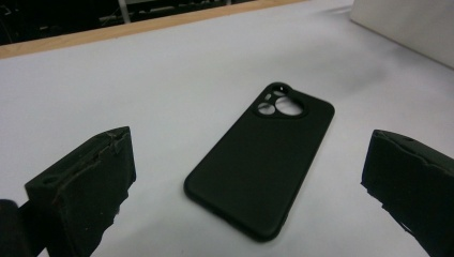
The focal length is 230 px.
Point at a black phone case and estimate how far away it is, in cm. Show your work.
Position in the image: (262, 161)
Edge pixels: (222, 136), (305, 177)
Size in pixels = √((305 − 222)² + (177 − 136)²) = 93 px
Physical size ≈ 7.6 cm
Depth = focal length × physical size ÷ size in pixels = 230 × 7.6 ÷ 93 = 18.8 cm
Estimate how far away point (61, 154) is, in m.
0.203
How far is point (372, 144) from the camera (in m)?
0.087
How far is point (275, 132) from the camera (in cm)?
21.3
